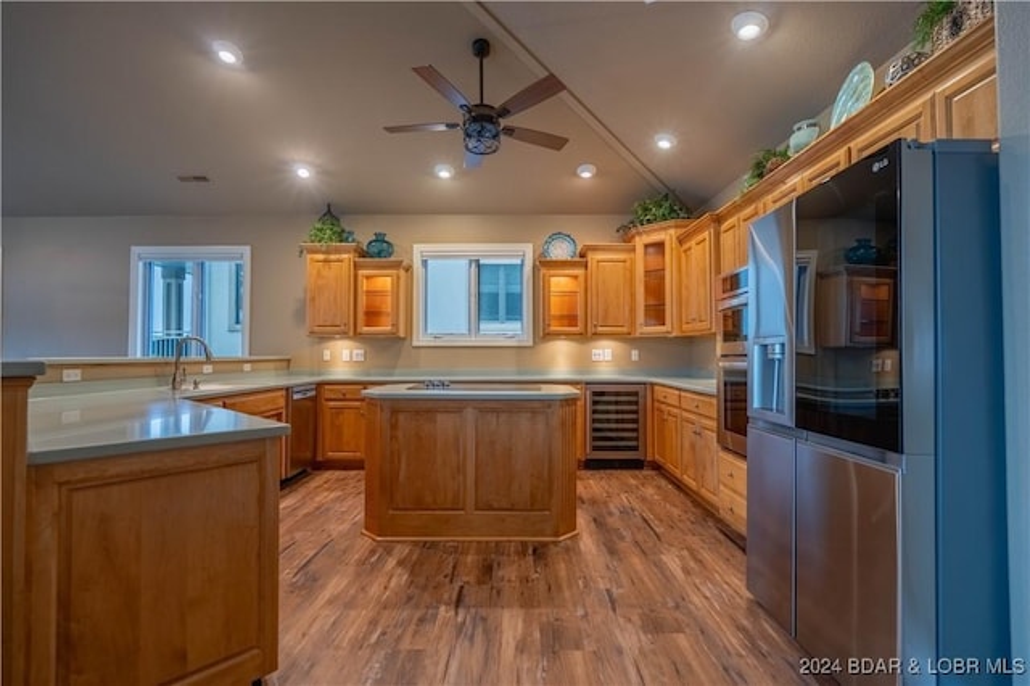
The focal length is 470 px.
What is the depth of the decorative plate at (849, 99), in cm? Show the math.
Opposite edges: (867, 61), (833, 128)
Actual size ≈ 37.0 cm
Size in pixels = √((867 - 833)² + (128 - 61)²) = 75 px
Depth = focal length · actual size / size in pixels = 470 · 37.0 / 75 = 231.9 cm
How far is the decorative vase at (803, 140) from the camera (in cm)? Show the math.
Opposite edges: (787, 146), (819, 124)
Actual size ≈ 22.2 cm
Size in pixels = √((819 - 787)² + (146 - 124)²) = 39 px
Depth = focal length · actual size / size in pixels = 470 · 22.2 / 39 = 267.5 cm
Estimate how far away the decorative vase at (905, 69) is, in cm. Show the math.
Opposite edges: (884, 82), (928, 52)
Actual size ≈ 22.1 cm
Size in pixels = √((928 - 884)² + (82 - 52)²) = 53 px
Depth = focal length · actual size / size in pixels = 470 · 22.1 / 53 = 196.0 cm
